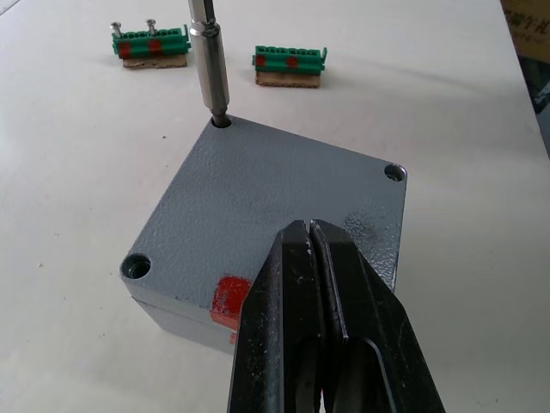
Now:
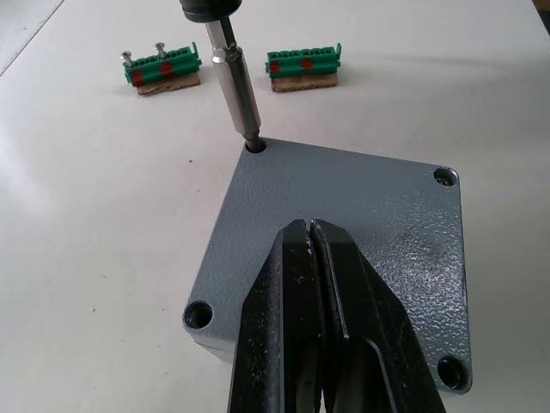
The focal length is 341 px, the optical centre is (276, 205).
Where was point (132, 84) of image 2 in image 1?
[119, 56]
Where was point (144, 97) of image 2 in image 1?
[129, 70]
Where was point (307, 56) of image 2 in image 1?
[293, 55]
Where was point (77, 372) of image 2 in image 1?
[12, 324]
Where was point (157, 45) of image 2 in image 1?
[148, 21]
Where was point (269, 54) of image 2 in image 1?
[257, 47]
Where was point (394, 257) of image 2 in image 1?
hidden
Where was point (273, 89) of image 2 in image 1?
[257, 82]
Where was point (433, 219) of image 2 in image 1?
[376, 211]
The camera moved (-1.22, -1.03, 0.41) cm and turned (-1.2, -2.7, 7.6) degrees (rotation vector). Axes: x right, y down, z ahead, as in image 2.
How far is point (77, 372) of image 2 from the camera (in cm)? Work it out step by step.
Same point in image 1: (12, 324)
Lens distortion: small
Corrected for the turn = (12, 324) rotated by (1.2, 2.7, -7.6) degrees = (55, 344)
Shift in y = 344 − 372 = -28 px
Pixels from centre = 344 − 205 = 139 px
Depth = (focal length × move down − pixels from centre × move ahead) ÷ shift = (341 × (-1.03) − 139 × 0.41) ÷ (-28) = (-351.23 − 56.99) ÷ (-28) = -408.22 ÷ (-28) = 14.6 cm
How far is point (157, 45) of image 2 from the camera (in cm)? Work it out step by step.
Same point in image 1: (148, 21)
Lens distortion: small
Corrected for the turn = (148, 21) rotated by (1.2, 2.7, -7.6) degrees = (141, 33)
Shift in x = 141 − 157 = -16 px
Pixels from centre = 141 − 276 = -135 px
Depth = (focal length × move right − pixels from centre × move ahead) ÷ shift = (341 × (-1.22) − (-135) × 0.41) ÷ (-16) = (-416.02 − (-55.35)) ÷ (-16) = -360.67 ÷ (-16) = 22.5 cm
